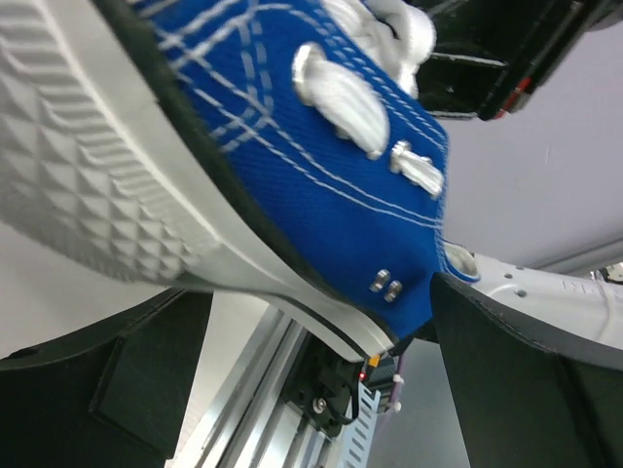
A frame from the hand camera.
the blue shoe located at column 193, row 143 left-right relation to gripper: left
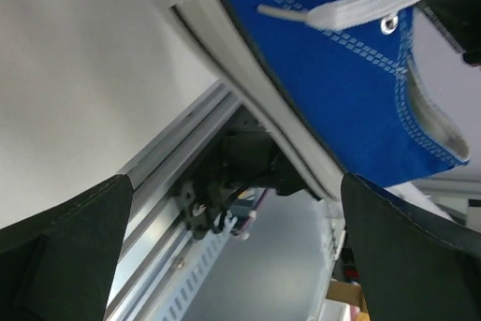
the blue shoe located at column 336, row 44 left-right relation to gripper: right
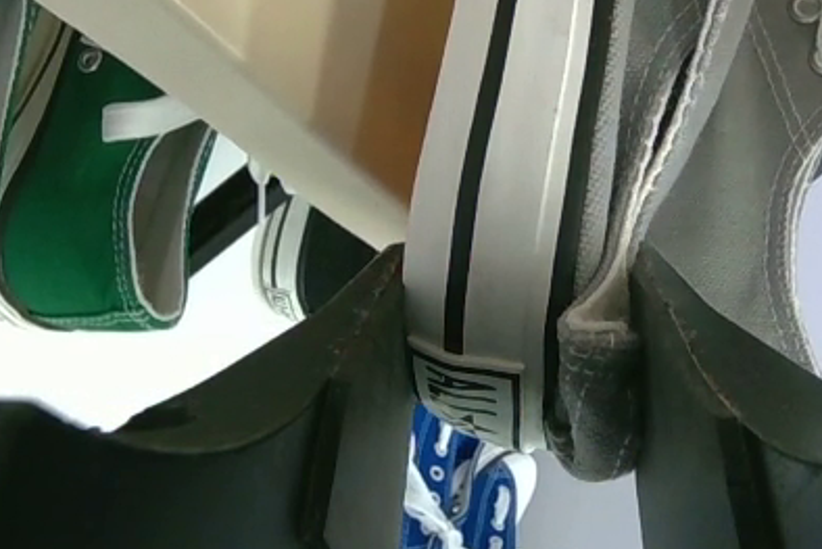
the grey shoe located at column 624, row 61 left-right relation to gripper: right
